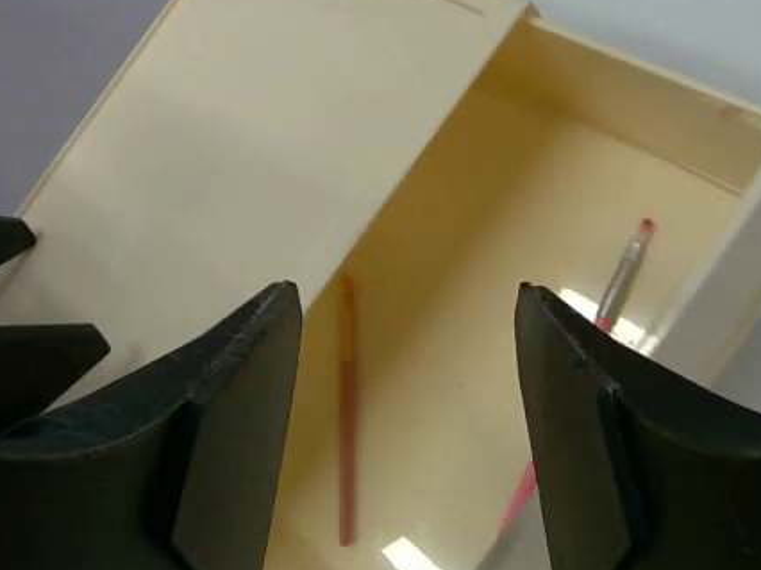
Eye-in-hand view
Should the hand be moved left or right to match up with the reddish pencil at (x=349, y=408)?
left

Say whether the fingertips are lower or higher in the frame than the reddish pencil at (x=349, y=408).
higher

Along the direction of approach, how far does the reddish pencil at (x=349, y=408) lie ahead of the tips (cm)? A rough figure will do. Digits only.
4

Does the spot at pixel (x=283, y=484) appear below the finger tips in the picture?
yes

